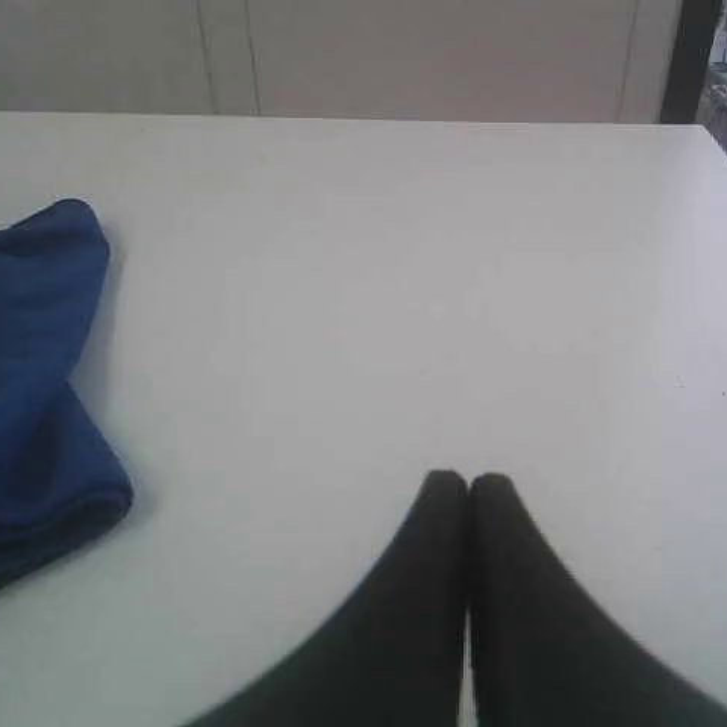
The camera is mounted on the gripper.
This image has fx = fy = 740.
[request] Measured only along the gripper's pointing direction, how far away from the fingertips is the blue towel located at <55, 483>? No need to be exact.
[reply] About 17 cm
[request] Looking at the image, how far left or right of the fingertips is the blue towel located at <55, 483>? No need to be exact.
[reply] 17 cm to the left
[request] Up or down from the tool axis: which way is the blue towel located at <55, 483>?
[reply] Down
